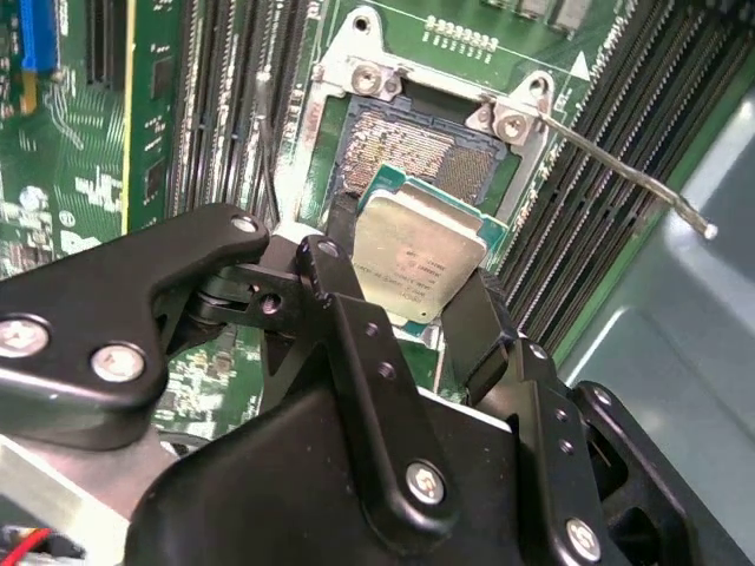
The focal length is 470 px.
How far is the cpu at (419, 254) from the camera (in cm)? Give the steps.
Real size ≈ 4.2 cm
Endpoints: (357, 221), (467, 280)
Size in pixels = √((467 − 357)² + (280 − 221)²) = 125 px
Distance = focal length × real size / size in pixels = 470 × 4.2 / 125 = 15.8 cm
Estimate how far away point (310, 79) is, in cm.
13.9
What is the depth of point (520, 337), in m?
0.12
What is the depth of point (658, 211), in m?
0.16
